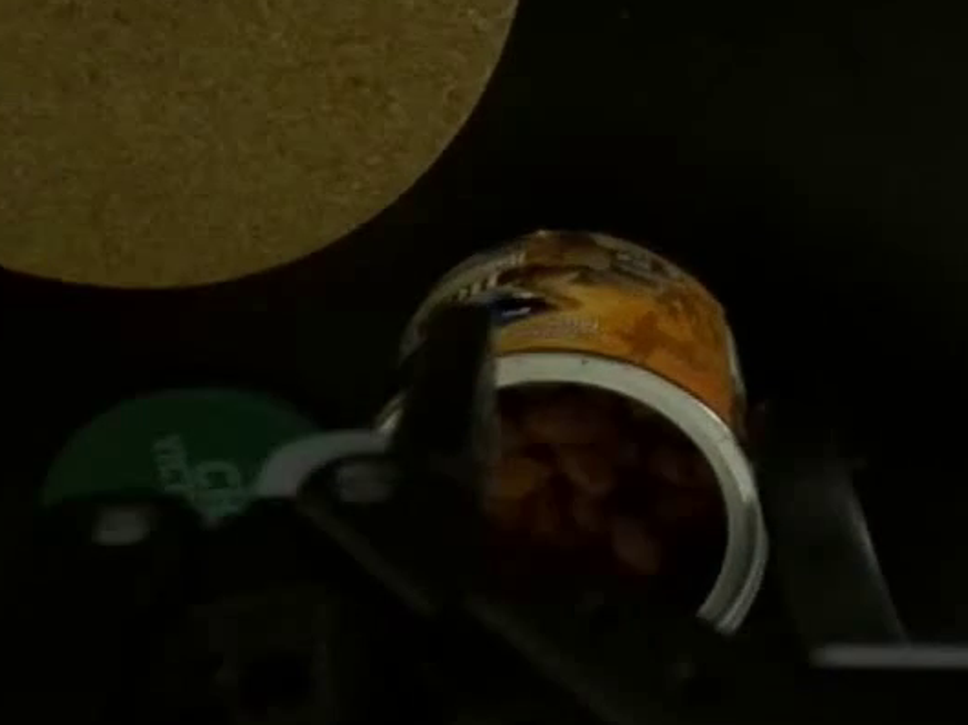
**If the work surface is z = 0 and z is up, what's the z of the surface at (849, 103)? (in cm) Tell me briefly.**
It's 0.0 cm up.

